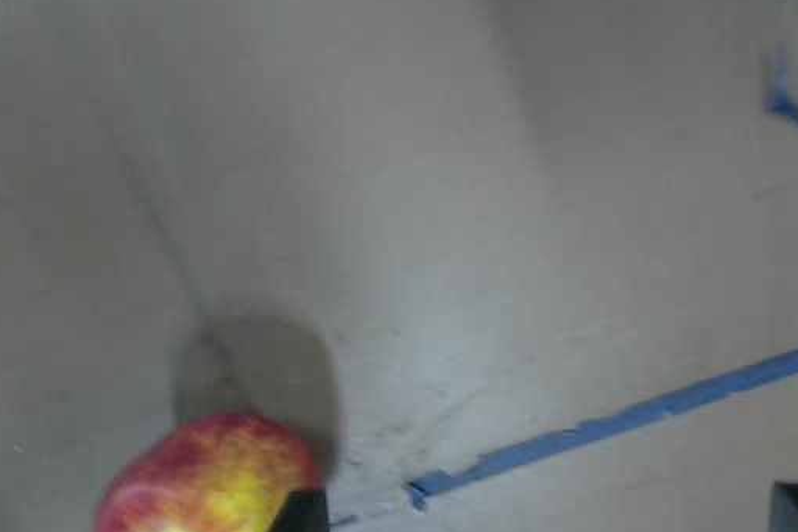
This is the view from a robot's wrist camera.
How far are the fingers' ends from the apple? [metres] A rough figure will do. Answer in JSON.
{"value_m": 0.14}
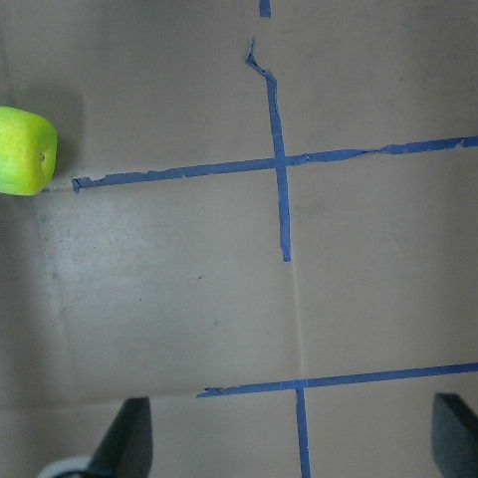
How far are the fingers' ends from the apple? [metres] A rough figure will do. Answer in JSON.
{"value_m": 0.34}
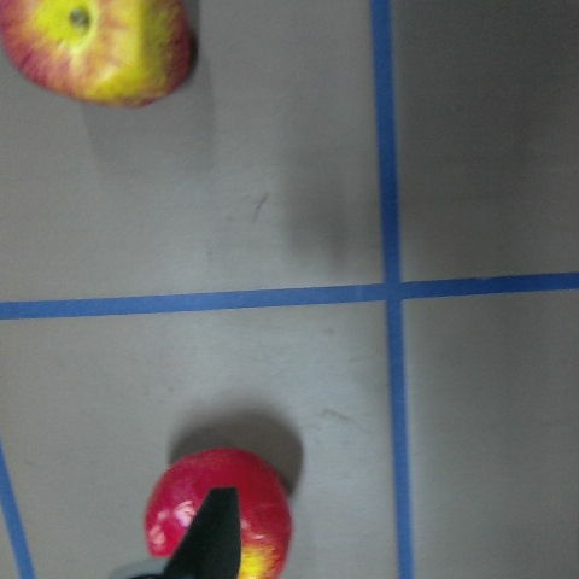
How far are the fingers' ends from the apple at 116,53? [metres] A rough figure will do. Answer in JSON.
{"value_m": 0.21}
